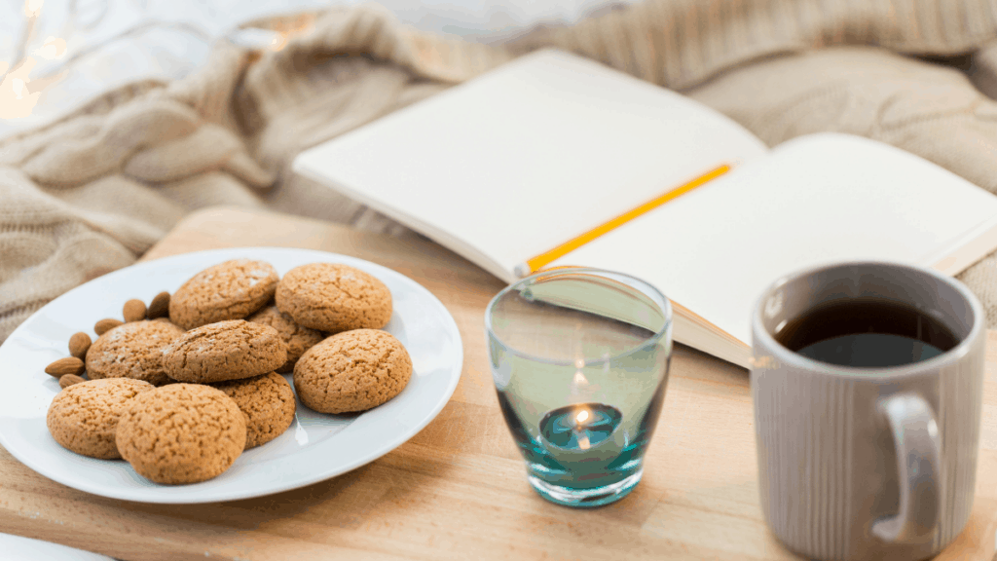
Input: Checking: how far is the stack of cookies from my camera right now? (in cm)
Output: 58.0
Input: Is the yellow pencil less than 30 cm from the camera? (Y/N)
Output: N
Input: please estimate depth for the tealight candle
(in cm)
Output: 54.7
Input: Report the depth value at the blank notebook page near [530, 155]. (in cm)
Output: 83.6
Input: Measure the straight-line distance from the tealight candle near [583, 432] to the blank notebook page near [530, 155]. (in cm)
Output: 32.5
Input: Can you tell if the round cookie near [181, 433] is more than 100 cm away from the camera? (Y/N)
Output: N
